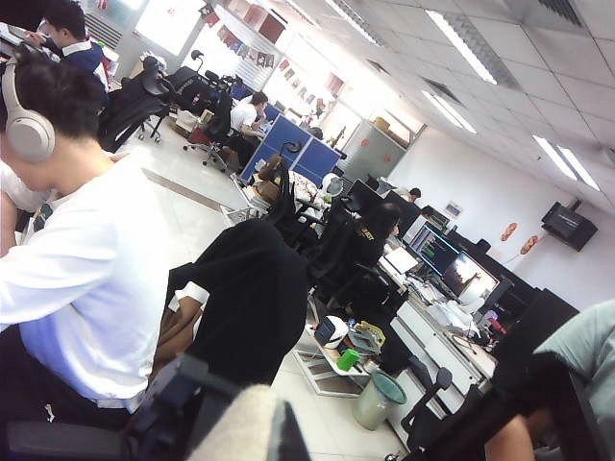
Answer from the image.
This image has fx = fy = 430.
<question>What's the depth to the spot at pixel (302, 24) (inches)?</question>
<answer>Around 277.3 in.</answer>
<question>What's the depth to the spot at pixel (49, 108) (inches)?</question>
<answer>Around 34.9 in.</answer>
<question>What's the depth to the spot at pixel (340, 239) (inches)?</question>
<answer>Around 138.7 in.</answer>
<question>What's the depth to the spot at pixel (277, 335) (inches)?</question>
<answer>Around 42.1 in.</answer>
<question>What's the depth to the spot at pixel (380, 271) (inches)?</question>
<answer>Around 151.2 in.</answer>
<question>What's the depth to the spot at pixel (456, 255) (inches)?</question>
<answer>Around 149.3 in.</answer>
